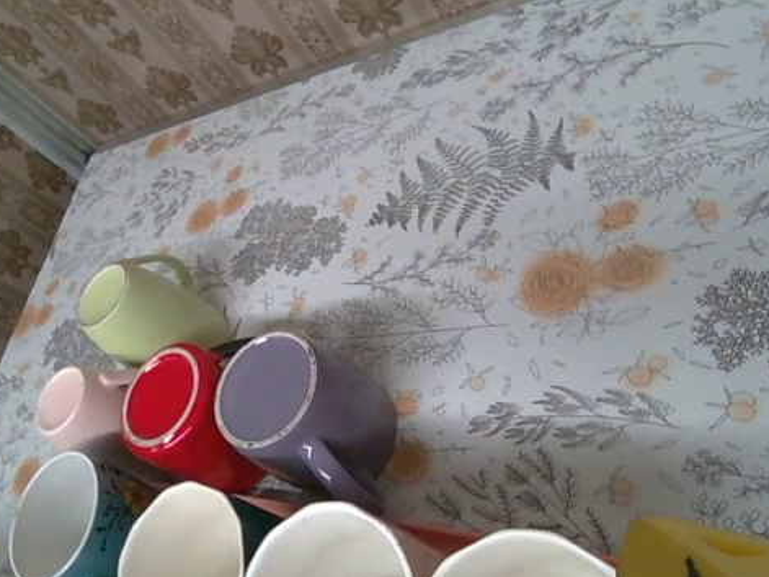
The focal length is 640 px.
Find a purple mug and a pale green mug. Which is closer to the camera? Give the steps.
Purple mug: pixel (297, 407), depth ~ 34.9 cm
Pale green mug: pixel (134, 311), depth ~ 47.1 cm
Compare the depths: 34.9 < 47.1
Closer: purple mug
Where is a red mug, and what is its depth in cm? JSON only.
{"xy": [170, 432], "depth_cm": 39.8}
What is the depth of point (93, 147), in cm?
91.9
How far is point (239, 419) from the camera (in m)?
0.37
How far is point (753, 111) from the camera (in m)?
0.37
